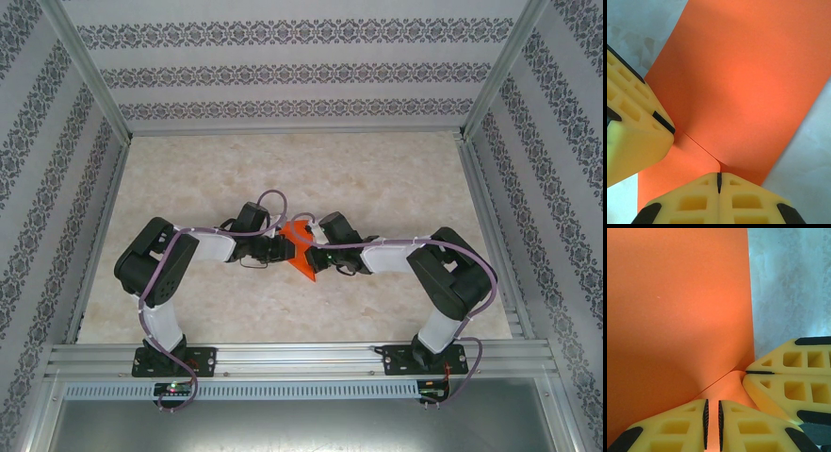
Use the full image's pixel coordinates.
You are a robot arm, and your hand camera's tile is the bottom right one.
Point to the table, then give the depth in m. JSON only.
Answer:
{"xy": [799, 284], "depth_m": 0.180}

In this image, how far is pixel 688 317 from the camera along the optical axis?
8.5 centimetres

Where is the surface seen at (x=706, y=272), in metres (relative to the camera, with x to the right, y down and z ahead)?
(-0.006, -0.033, 0.091)

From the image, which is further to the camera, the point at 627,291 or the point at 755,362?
the point at 755,362

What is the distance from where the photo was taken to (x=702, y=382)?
0.312 ft

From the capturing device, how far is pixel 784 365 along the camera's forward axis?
120mm

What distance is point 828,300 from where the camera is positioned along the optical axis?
26.1 cm

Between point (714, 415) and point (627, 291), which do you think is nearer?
point (627, 291)

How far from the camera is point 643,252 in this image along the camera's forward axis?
0.067 metres

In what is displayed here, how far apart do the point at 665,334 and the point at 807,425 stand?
8.0cm

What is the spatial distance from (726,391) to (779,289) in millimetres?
95

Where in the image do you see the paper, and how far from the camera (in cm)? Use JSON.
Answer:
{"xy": [658, 312], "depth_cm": 7.4}

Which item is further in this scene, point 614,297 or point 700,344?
point 700,344

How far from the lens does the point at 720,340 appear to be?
10.3 centimetres

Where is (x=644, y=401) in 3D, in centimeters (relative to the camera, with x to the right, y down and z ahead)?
(-3.0, 2.5, 7.3)

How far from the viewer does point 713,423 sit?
0.104 metres

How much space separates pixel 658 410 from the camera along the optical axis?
0.078 meters

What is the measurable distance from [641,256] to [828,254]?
25.5cm

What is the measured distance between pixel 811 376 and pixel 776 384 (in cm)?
1.9
